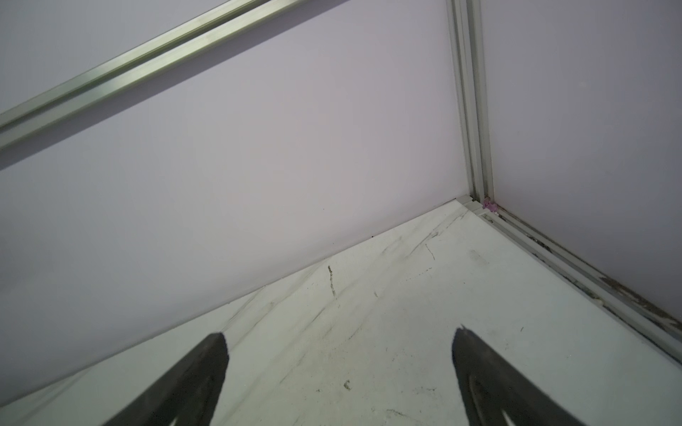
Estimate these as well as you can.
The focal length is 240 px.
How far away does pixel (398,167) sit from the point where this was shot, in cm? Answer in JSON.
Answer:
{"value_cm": 44.8}
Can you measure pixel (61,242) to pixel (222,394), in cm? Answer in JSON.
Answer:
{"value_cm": 36.8}
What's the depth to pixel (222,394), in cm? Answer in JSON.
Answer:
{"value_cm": 33.4}
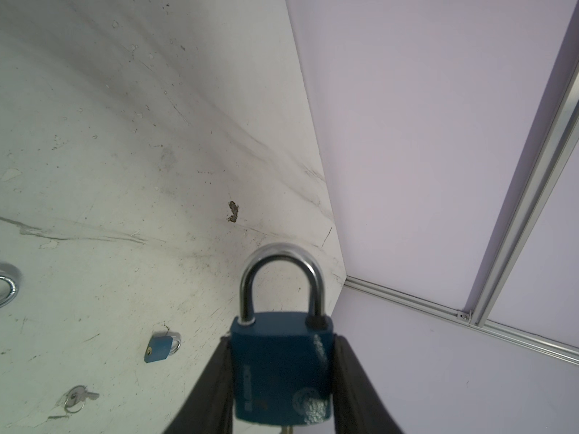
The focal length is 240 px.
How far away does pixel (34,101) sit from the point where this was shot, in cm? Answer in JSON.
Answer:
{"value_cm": 17.6}
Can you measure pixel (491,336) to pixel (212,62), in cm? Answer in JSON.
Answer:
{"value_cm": 93.0}
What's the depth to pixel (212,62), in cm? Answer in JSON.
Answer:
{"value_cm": 29.7}
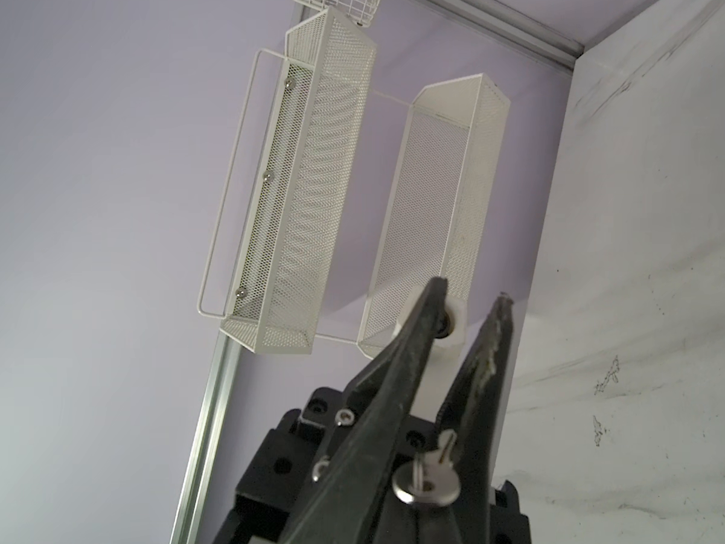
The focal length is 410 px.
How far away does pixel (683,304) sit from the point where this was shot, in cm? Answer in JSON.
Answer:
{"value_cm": 33.3}
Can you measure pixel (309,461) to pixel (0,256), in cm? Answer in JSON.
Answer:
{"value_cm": 53.3}
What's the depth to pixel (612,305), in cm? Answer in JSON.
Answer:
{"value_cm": 41.2}
